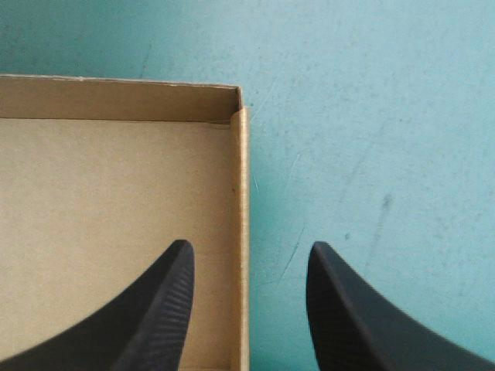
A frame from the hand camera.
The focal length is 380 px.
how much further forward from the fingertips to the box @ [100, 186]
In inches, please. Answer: 5 in.
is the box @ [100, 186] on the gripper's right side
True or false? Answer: False.
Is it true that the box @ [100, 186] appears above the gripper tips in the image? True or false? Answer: True.
